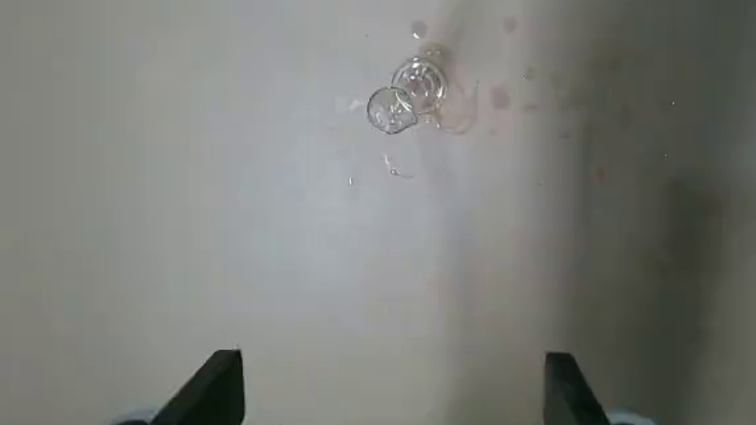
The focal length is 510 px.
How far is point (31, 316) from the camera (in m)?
0.66
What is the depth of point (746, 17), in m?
0.52
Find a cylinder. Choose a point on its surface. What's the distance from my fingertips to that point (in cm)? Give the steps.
Where the fingertips would meet: at (397, 359), depth: about 15.6 cm
Cylinder: at (404, 100), depth: about 55.6 cm
Ahead = object depth - fingertip depth = 55.6 - 15.6 = 40.0 cm
Right of the fingertips: about -1.4 cm
Down from the fingertips: about -15.1 cm
Total distance = sqrt(ahead^2 + right^2 + down^2) = sqrt(40.0^2 + (-1.4)^2 + (-15.1)^2) = 42.8 cm
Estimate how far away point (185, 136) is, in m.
0.58
